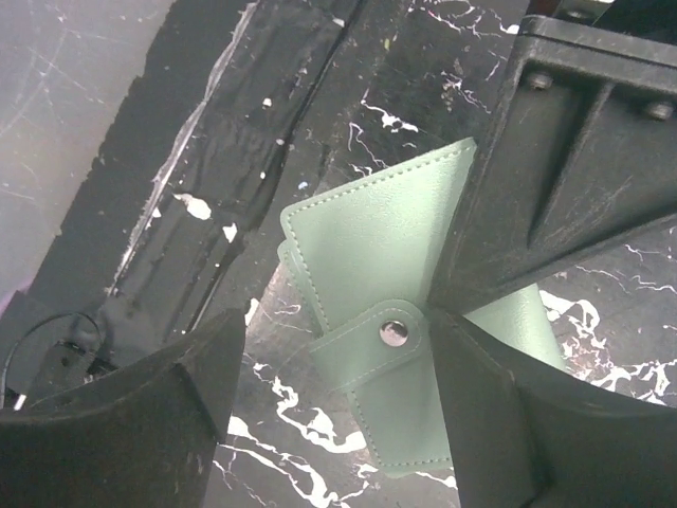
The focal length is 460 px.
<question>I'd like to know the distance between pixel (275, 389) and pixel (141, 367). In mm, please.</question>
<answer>240 millimetres.</answer>
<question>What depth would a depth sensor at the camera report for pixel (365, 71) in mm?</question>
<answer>327 millimetres.</answer>
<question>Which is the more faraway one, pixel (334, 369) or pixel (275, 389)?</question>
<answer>Pixel (275, 389).</answer>
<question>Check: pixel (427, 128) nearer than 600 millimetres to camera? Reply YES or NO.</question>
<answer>YES.</answer>
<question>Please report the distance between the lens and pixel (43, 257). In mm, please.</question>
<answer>334 millimetres.</answer>
